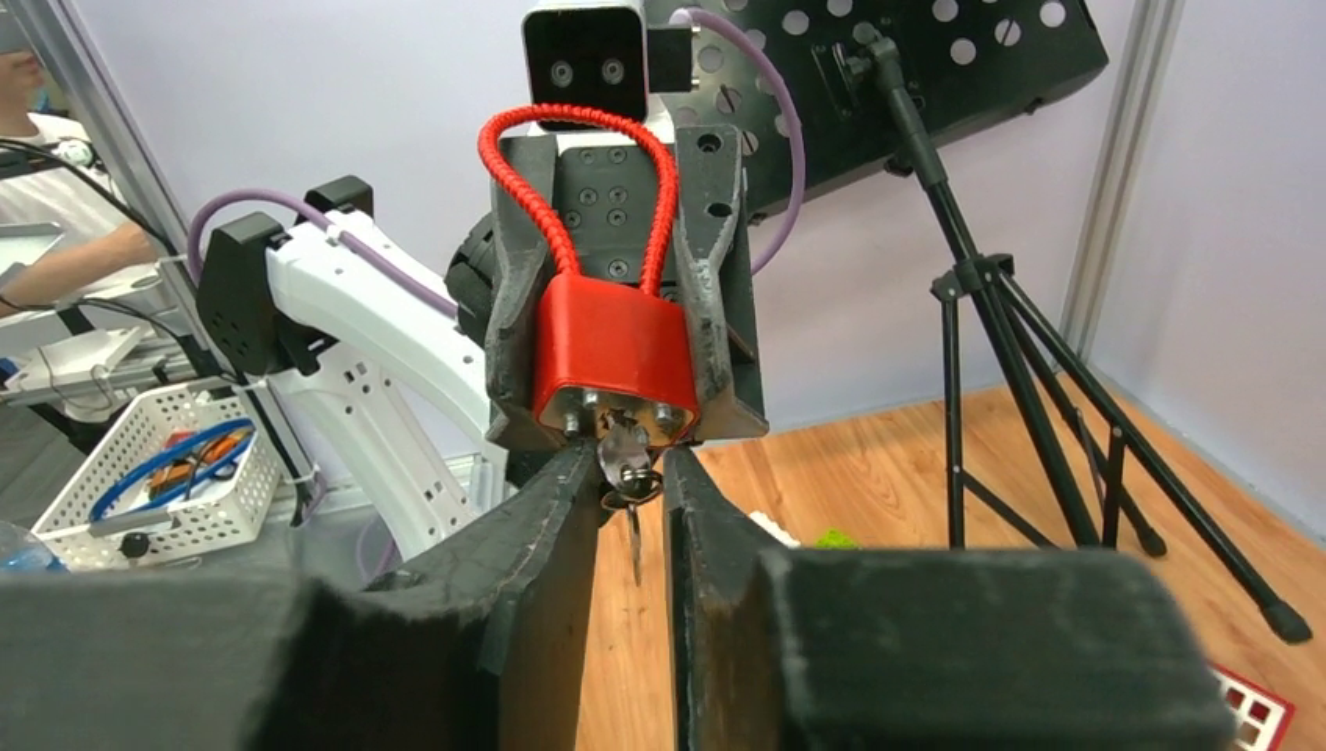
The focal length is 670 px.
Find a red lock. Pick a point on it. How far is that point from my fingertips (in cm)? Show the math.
Where the fingertips would meet: pixel (629, 453), depth ≈ 14.9 cm
Red lock: pixel (615, 343), depth ≈ 13.9 cm
Ahead = object depth - fingertip depth = 13.9 - 14.9 = -1.0 cm
Right of the fingertips ≈ -0.2 cm
Down from the fingertips ≈ -2.4 cm
Straight-line distance = √(ahead² + right² + down²) = √((-1.0)² + (-0.2)² + (-2.4)²) = 2.6 cm
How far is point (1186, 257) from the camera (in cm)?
72.2
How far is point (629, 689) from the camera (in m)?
0.578
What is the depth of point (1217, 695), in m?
0.030
